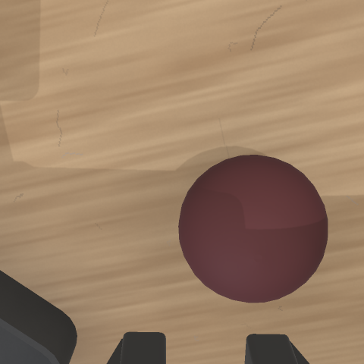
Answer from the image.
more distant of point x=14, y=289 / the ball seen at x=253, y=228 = Point x=14, y=289.
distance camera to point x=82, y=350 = 287 millimetres.
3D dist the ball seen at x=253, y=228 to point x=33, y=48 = 117 millimetres.
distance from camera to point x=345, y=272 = 270 millimetres.
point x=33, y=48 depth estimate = 247 millimetres.
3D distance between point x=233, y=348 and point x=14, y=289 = 104 millimetres.
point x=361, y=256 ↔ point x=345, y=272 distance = 10 millimetres.
